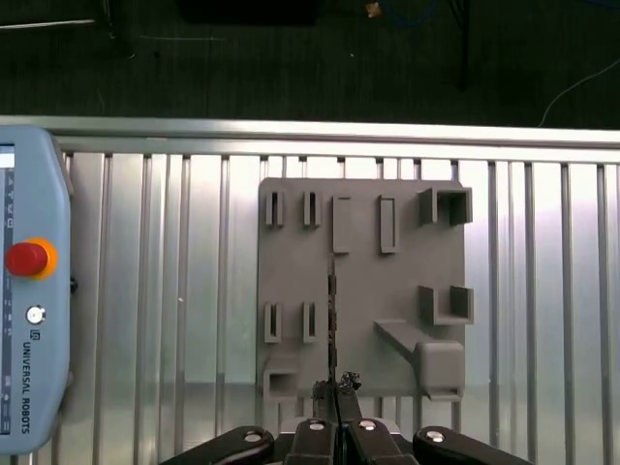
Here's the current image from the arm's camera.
> Is the grey moulded tray located at [392, 232] too wide for the robot's fingers, which open to 40 centimetres? Reply YES or NO.
NO
> Which way across the photo must the red stop button be dragged so that it reaches the grey moulded tray located at [392, 232]? Answer right or left.
right
